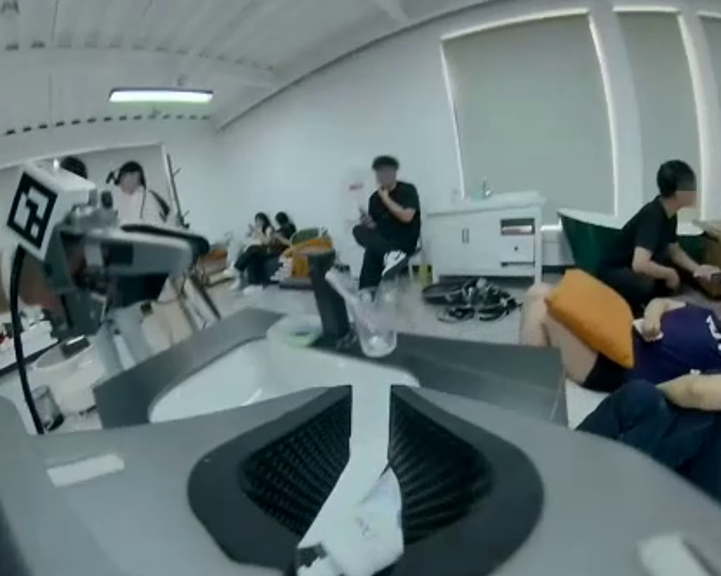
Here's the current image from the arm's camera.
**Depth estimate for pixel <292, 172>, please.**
11.3 ft

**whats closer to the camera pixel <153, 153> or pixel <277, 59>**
pixel <277, 59>

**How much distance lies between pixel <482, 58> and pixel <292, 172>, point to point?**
9.0 ft

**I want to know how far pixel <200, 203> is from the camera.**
12.9 ft

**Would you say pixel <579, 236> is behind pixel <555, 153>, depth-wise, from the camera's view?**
nope

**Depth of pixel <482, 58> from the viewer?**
6.0 ft

